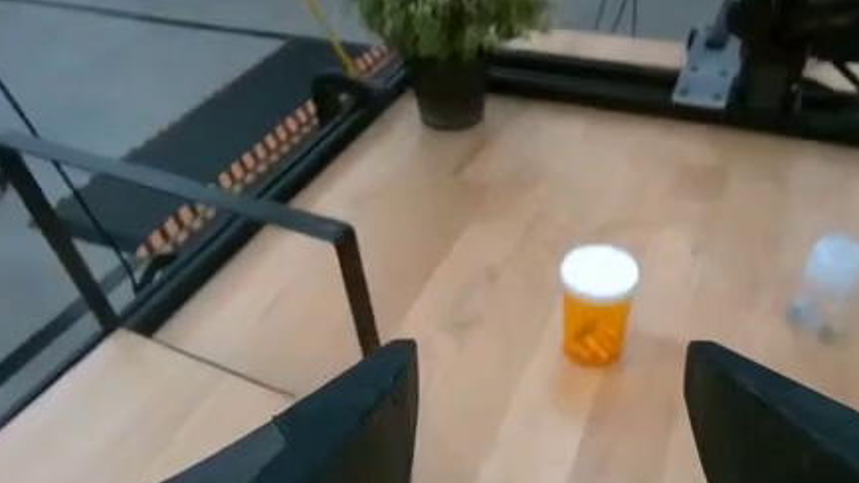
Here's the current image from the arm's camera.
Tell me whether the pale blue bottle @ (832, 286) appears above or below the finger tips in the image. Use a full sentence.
In the image, the pale blue bottle @ (832, 286) is above the finger tips.
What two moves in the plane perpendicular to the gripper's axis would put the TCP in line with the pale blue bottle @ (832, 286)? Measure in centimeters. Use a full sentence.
The sideways and vertical offset from the gripper's axis to the pale blue bottle @ (832, 286) is 20 centimeters to the right and 9 centimeters down.
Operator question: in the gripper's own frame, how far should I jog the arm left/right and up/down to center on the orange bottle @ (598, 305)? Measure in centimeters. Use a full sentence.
To line the gripper up with the orange bottle @ (598, 305) in its own frame, it should move 5 centimeters to the right and 9 centimeters down.
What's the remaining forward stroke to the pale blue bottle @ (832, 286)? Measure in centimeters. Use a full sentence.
Along where the gripper points, the separation between its tips and the pale blue bottle @ (832, 286) is 27 centimeters.
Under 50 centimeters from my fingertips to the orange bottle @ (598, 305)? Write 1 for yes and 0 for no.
1
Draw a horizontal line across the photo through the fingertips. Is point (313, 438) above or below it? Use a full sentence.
Point (313, 438) appears below the fingertips in the photo.
